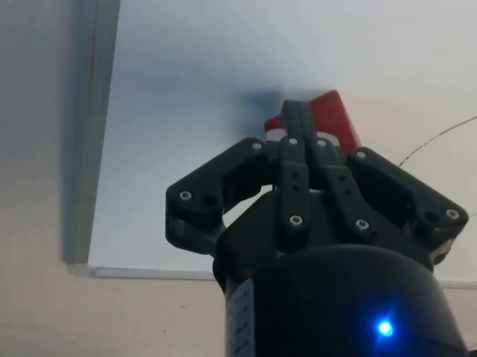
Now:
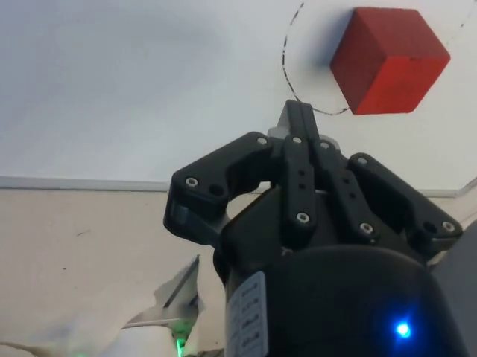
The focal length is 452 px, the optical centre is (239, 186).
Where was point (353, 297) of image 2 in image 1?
on the gripper
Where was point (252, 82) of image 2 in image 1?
hidden
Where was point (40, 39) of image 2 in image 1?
hidden
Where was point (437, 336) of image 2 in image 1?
on the gripper
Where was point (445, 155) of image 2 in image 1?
out of view
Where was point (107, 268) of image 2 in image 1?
[201, 333]
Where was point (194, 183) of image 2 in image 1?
moved
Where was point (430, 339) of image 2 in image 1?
on the gripper
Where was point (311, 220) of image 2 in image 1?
moved
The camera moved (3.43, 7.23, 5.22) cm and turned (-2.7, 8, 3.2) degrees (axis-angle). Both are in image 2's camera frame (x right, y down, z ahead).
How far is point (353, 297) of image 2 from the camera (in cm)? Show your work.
Same point in image 1: it moves with the camera, so can't triangulate
Depth by eye ≈ 10.6 cm
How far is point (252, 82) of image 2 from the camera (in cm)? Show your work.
Same point in image 1: hidden, so can't triangulate
Depth by eye ≈ 33.8 cm
